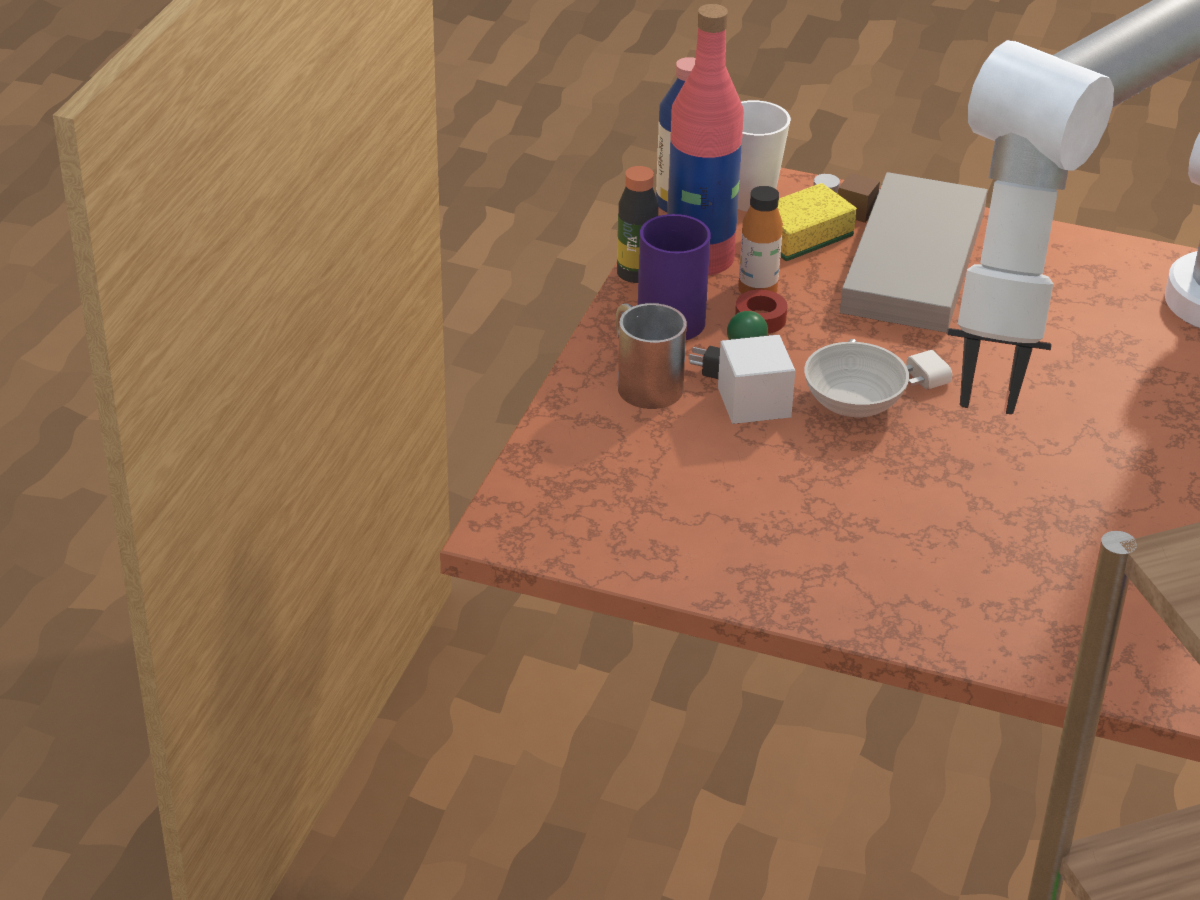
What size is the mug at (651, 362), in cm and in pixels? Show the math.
True size ≈ 10.6 cm
Endpoints: (651, 303), (651, 408)
Size in the image = 408 − 303 = 105 px
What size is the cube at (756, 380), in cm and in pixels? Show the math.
True size ≈ 8.3 cm
Endpoints: (752, 337), (760, 420)
Size in the image = √((760 − 752)² + (420 − 337)²) = 83 px
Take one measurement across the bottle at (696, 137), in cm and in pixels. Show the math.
True size ≈ 7.5 cm
Endpoints: (670, 136), (741, 141)
Size in the image = √((741 − 670)² + (141 − 136)²) = 71 px
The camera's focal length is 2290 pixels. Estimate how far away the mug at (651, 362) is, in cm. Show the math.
Depth = focal length × true size ÷ size in the image = 2290 × 10.6 ÷ 105 = 231.2 cm
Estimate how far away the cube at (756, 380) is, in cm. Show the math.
Depth = focal length × true size ÷ size in the image = 2290 × 8.3 ÷ 83 = 229.0 cm
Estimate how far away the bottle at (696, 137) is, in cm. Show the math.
Depth = focal length × true size ÷ size in the image = 2290 × 7.5 ÷ 71 = 241.9 cm
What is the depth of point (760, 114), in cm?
258.1
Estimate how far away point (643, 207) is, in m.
2.421
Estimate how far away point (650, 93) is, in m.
4.411
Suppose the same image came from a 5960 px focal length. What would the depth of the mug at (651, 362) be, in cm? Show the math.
Depth = focal length × true size ÷ size in the image = 5960 × 10.6 ÷ 105 = 601.7 cm
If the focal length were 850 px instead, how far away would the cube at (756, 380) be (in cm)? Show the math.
Depth = focal length × true size ÷ size in the image = 850 × 8.3 ÷ 83 = 85.0 cm
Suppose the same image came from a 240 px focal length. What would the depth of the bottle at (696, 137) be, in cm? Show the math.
Depth = focal length × true size ÷ size in the image = 240 × 7.5 ÷ 71 = 25.4 cm
